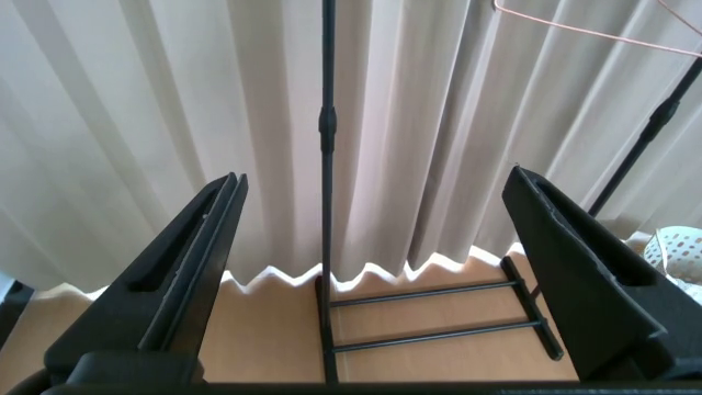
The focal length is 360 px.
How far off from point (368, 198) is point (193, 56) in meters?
0.62

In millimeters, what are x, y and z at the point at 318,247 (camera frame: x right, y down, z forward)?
(-104, 177, 1280)

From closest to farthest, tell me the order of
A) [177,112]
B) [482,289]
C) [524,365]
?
1. [177,112]
2. [524,365]
3. [482,289]

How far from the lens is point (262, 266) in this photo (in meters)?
1.35

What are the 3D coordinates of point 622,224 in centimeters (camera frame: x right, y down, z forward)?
(113.6, 11.1, 146.7)

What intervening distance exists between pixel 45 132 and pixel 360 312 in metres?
1.06

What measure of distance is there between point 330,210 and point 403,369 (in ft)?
2.17

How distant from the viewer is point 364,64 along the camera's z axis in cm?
78.1

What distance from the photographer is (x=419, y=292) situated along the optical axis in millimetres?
1359

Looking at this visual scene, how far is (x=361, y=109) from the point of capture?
85.9cm

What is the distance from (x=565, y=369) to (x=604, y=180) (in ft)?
2.15

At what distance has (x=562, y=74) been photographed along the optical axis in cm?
94.2

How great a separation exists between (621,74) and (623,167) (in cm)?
29.8

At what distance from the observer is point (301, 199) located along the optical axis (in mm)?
1086

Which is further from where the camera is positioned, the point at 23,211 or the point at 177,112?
the point at 23,211

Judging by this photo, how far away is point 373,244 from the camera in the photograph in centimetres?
133.5

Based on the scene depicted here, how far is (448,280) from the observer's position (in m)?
1.42

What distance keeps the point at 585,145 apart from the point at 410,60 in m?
0.71

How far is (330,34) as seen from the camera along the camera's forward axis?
1.837 feet

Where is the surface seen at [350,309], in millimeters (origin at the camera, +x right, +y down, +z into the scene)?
(10, 410, 1307)

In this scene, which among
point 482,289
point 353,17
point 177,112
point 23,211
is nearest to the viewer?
point 353,17

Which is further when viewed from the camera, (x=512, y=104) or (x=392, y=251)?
(x=392, y=251)

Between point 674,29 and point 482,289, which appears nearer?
point 674,29
